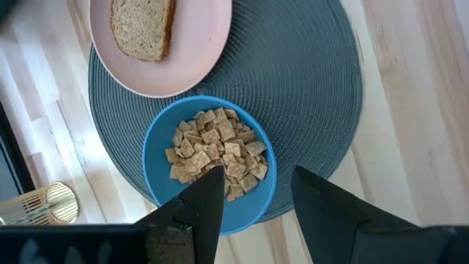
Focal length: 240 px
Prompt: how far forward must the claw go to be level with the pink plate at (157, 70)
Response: Approx. 8.8 inches.

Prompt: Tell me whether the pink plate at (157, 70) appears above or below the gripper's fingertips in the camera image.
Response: In the camera image, the pink plate at (157, 70) is above the gripper's fingertips.

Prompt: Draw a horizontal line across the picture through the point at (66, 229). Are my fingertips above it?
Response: Yes.

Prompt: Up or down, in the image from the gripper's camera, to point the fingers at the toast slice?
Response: Looks like up.

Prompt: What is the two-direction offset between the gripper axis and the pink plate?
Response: 4.5 inches to the left and 1.1 inches up, roughly.

